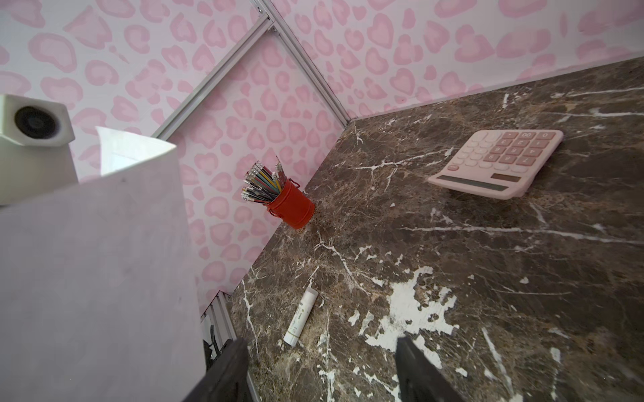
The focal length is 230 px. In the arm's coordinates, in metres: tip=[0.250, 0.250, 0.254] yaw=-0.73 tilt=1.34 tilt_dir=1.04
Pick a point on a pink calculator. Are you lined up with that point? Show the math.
Pink calculator: at (493, 168)
Where the gripper would land if lowered vertically: (477, 399)
Error right in the image ~ 0.138 m
Error up in the image ~ 0.237 m
Image right, in the arm's axes = (cos(yaw), sin(yaw)) = (cos(-0.73), sin(-0.73)) = (0.745, -0.667)
Image up, in the arm's axes = (-sin(yaw), cos(yaw)) = (0.667, 0.745)
Move = error right * image right + error up * image up = 0.138 * (0.745, -0.667) + 0.237 * (0.667, 0.745) = (0.261, 0.085) m
Goal = tip + move = (0.250, 0.250) + (0.261, 0.085) = (0.511, 0.335) m
Distance to move = sqrt(0.261**2 + 0.085**2) = 0.274 m
Lined up (within 0.02 m)? 0.274 >= 0.02, so no
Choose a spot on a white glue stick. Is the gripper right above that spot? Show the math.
White glue stick: at (298, 321)
Where the gripper would land if lowered vertically: (477, 399)
Error right in the image ~ -0.246 m
Error up in the image ~ 0.125 m
Image right, in the arm's axes = (cos(yaw), sin(yaw)) = (cos(-0.73), sin(-0.73)) = (0.745, -0.667)
Image up, in the arm's axes = (-sin(yaw), cos(yaw)) = (0.667, 0.745)
Move = error right * image right + error up * image up = -0.246 * (0.745, -0.667) + 0.125 * (0.667, 0.745) = (-0.100, 0.257) m
Goal = tip + move = (0.250, 0.250) + (-0.100, 0.257) = (0.150, 0.507) m
Distance to move = sqrt((-0.100)**2 + 0.257**2) = 0.276 m
Lined up (within 0.02 m)? 0.276 >= 0.02, so no
